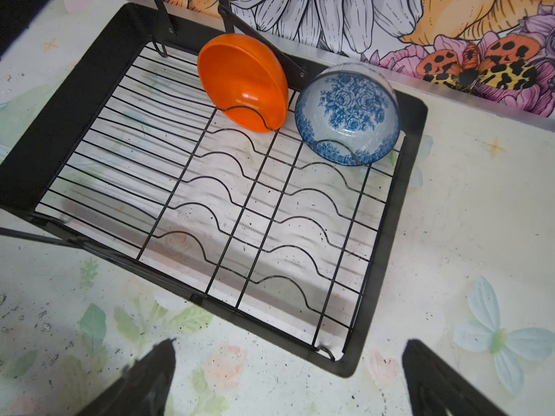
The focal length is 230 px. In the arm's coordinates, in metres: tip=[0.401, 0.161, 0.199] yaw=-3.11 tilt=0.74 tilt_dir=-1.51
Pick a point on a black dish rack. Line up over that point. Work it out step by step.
Black dish rack: pixel (54, 137)
Spot straight below the gripper: (291, 312)
Offset right in the picture ~ -0.284 m
Offset up in the picture ~ 0.193 m
Picture right, in the arm's axes = (cos(yaw), sin(yaw)) = (cos(-3.11), sin(-3.11)) = (-1.000, -0.032)
Picture up, in the arm's axes = (-sin(yaw), cos(yaw)) = (0.032, -1.000)
Move = offset right * picture right + offset up * picture up = -0.284 * (-1.000, -0.032) + 0.193 * (0.032, -1.000) = (0.290, -0.184) m
Target = tip + move = (0.401, 0.161) + (0.290, -0.184) = (0.691, -0.023) m
Length of the move = sqrt(0.290**2 + (-0.184)**2) = 0.343 m
Lined up before the move (within 0.02 m)? 0.343 >= 0.02, so no
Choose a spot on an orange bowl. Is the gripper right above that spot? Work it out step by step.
Orange bowl: pixel (243, 82)
Spot straight below the gripper: (291, 312)
Offset right in the picture ~ -0.057 m
Offset up in the picture ~ 0.258 m
Picture right, in the arm's axes = (cos(yaw), sin(yaw)) = (cos(-3.11), sin(-3.11)) = (-1.000, -0.032)
Picture up, in the arm's axes = (-sin(yaw), cos(yaw)) = (0.032, -1.000)
Move = offset right * picture right + offset up * picture up = -0.057 * (-1.000, -0.032) + 0.258 * (0.032, -1.000) = (0.065, -0.256) m
Target = tip + move = (0.401, 0.161) + (0.065, -0.256) = (0.466, -0.095) m
Length of the move = sqrt(0.065**2 + (-0.256)**2) = 0.264 m
Lined up (within 0.02 m)? 0.264 >= 0.02, so no
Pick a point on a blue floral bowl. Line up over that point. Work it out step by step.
Blue floral bowl: pixel (347, 115)
Spot straight below the gripper: (291, 312)
Offset right in the picture ~ 0.074 m
Offset up in the picture ~ 0.225 m
Picture right, in the arm's axes = (cos(yaw), sin(yaw)) = (cos(-3.11), sin(-3.11)) = (-1.000, -0.032)
Picture up, in the arm's axes = (-sin(yaw), cos(yaw)) = (0.032, -1.000)
Move = offset right * picture right + offset up * picture up = 0.074 * (-1.000, -0.032) + 0.225 * (0.032, -1.000) = (-0.067, -0.227) m
Target = tip + move = (0.401, 0.161) + (-0.067, -0.227) = (0.334, -0.066) m
Length of the move = sqrt((-0.067)**2 + (-0.227)**2) = 0.237 m
Lined up before the move (within 0.02 m)? 0.237 >= 0.02, so no
